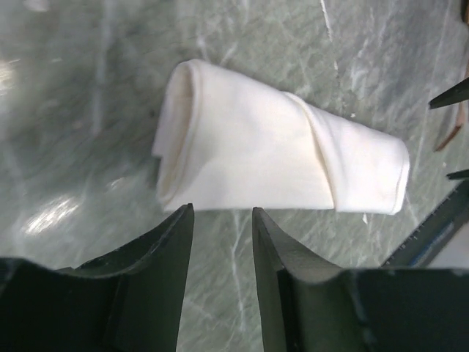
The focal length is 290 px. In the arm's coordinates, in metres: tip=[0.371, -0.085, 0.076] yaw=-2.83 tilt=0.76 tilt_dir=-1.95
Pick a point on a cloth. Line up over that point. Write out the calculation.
Cloth: at (239, 144)
Spot straight below the gripper: (189, 186)
Error right in the picture ~ 0.036 m
Error up in the picture ~ 0.023 m
Picture right, in the arm's axes = (cos(yaw), sin(yaw)) = (cos(-2.83), sin(-2.83)) = (-0.952, -0.307)
Picture up, in the arm's axes = (-sin(yaw), cos(yaw)) = (0.307, -0.952)
Move = error right * picture right + error up * picture up = 0.036 * (-0.952, -0.307) + 0.023 * (0.307, -0.952) = (-0.027, -0.033) m
Target = tip + move = (0.371, -0.085) + (-0.027, -0.033) = (0.344, -0.118) m
Length of the move = sqrt((-0.027)**2 + (-0.033)**2) = 0.043 m
Lined up already (within 0.02 m)? 0.043 >= 0.02, so no
